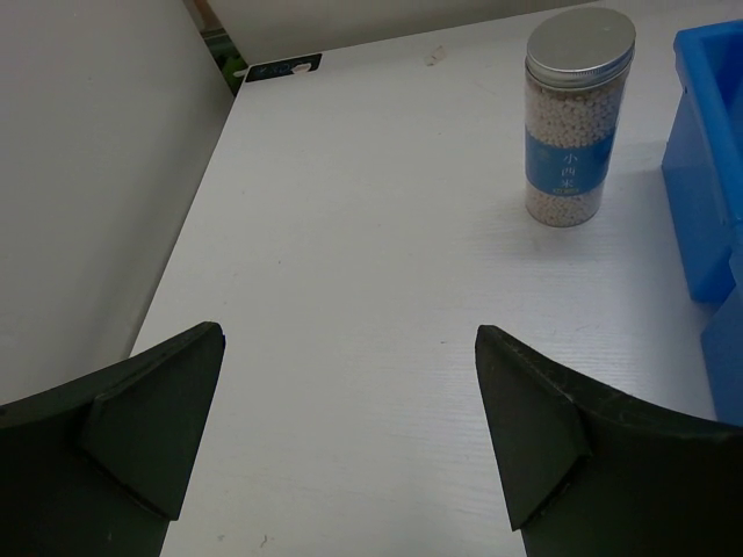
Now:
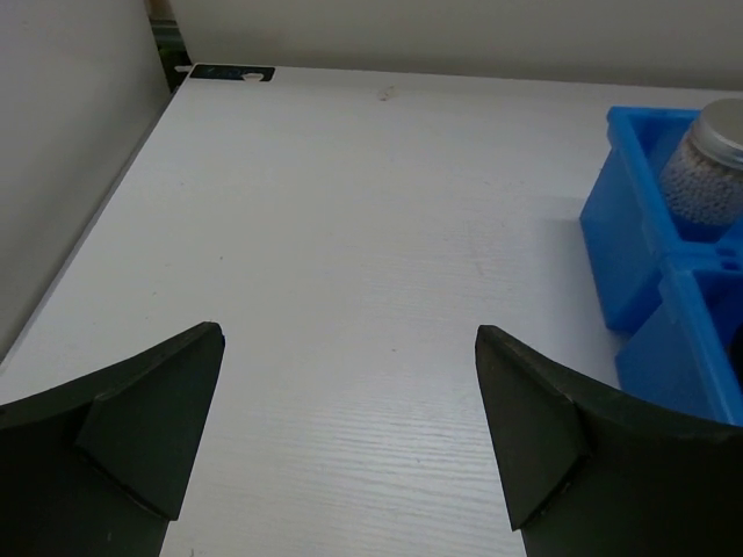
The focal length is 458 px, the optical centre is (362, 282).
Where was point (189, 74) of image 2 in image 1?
[245, 78]
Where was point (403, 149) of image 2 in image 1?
[453, 117]
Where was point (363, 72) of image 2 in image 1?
[410, 37]
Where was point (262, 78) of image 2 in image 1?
[310, 67]
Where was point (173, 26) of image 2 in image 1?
[224, 33]
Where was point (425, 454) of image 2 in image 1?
[474, 450]
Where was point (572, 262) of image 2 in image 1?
[650, 224]
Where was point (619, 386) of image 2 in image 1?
[705, 371]
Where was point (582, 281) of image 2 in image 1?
[662, 245]
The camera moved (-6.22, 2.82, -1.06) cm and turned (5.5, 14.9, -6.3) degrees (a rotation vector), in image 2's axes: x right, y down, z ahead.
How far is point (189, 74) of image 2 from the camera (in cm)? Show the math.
Same point in image 1: (245, 78)
Lens distortion: small
Corrected for the turn = (245, 78) rotated by (-5.5, -14.9, 6.3) degrees = (137, 93)
Disparity in x = 137 - 189 = -52 px
Pixels from centre = 137 - 362 = -225 px
Depth = (focal length * move right - pixels from centre * move ahead) / disparity = (458 * (-6.22) - (-225) * (-1.06)) / (-52) = (-2848.76 - 238.5) / (-52) = -3087.26 / (-52) = 59.4 cm
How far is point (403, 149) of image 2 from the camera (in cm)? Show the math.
Same point in image 1: (453, 117)
Lens distortion: small
Corrected for the turn = (453, 117) rotated by (-5.5, -14.9, 6.3) degrees = (346, 172)
Disparity in x = 346 - 403 = -57 px
Pixels from centre = 346 - 362 = -16 px
Depth = (focal length * move right - pixels from centre * move ahead) / disparity = (458 * (-6.22) - (-16) * (-1.06)) / (-57) = (-2848.76 - 16.96) / (-57) = -2865.72 / (-57) = 50.3 cm
